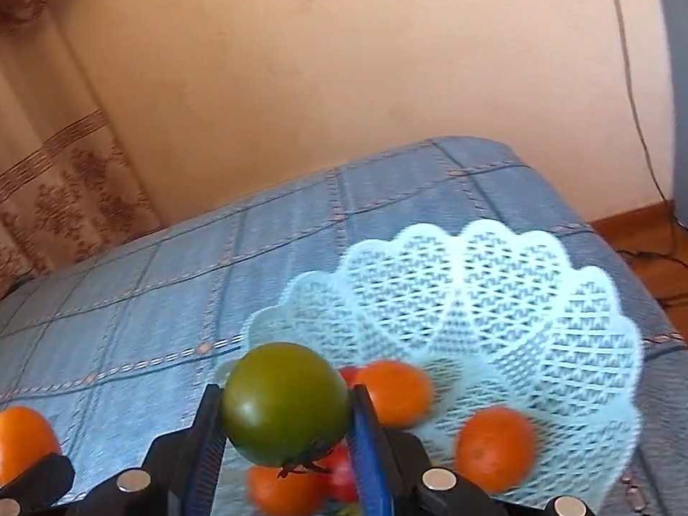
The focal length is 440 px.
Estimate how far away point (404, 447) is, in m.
0.088
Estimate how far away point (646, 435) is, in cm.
15.1
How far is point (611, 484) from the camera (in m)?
0.102
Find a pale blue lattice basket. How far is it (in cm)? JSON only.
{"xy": [491, 308], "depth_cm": 23.4}
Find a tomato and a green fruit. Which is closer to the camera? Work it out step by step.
Tomato: at (296, 495), depth ≈ 17.5 cm
Green fruit: at (285, 408), depth ≈ 10.5 cm
Comparison: 10.5 < 17.5
Answer: green fruit
